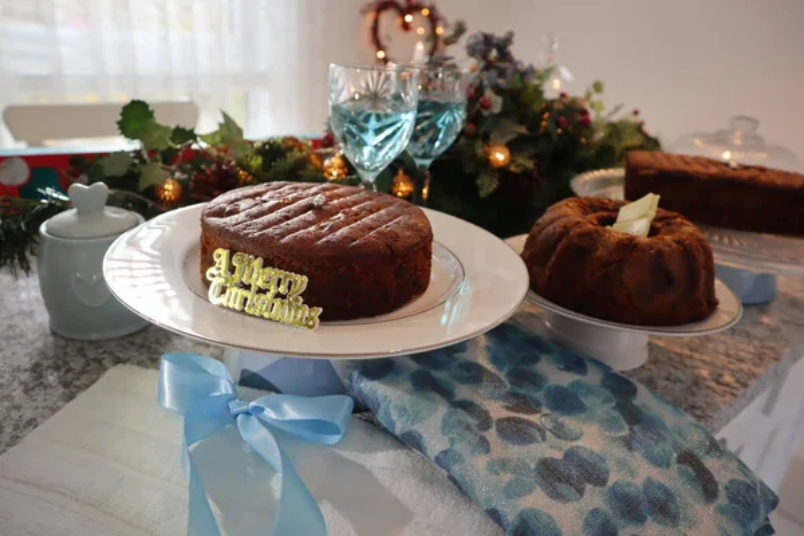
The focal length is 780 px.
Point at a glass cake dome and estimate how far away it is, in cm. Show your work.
Pixel: (739, 146)
Edge pixels: (678, 140), (797, 158)
Apparent span = √((797 − 678)² + (158 − 140)²) = 120 px
Actual span ≈ 18.6 cm
Distance from the camera = focal length × actual span ÷ apparent span = 780 × 18.6 ÷ 120 = 120.9 cm
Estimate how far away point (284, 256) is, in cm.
58.7
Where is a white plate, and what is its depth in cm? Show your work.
Pixel: (409, 330)
Edge pixels: (107, 282), (521, 302)
Apparent span = √((521 − 107)² + (302 − 282)²) = 414 px
Actual span ≈ 31.4 cm
Distance from the camera = focal length × actual span ÷ apparent span = 780 × 31.4 ÷ 414 = 59.2 cm
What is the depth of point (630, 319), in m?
0.686
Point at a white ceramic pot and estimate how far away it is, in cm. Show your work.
Pixel: (83, 267)
Edge pixels: (82, 185), (86, 339)
Apparent span = √((86 − 82)² + (339 − 185)²) = 154 px
Actual span ≈ 13.4 cm
Distance from the camera = focal length × actual span ÷ apparent span = 780 × 13.4 ÷ 154 = 67.9 cm
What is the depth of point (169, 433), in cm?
57.6
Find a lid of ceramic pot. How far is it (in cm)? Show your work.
Pixel: (91, 215)
Edge pixels: (46, 221), (141, 216)
Apparent span = √((141 − 46)² + (221 − 216)²) = 95 px
Actual span ≈ 8.3 cm
Distance from the camera = focal length × actual span ÷ apparent span = 780 × 8.3 ÷ 95 = 68.1 cm
